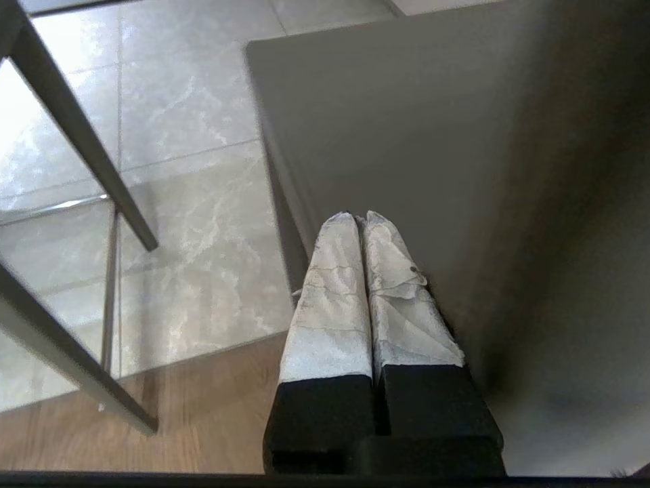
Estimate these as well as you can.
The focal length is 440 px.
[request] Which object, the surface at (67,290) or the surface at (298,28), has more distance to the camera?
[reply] The surface at (298,28)
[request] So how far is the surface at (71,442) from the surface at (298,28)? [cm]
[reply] Approx. 152.3 centimeters
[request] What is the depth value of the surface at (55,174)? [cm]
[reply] Approx. 122.5 centimeters
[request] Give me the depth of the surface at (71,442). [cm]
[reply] Approx. 76.7 centimeters
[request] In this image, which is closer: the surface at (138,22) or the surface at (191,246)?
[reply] The surface at (191,246)
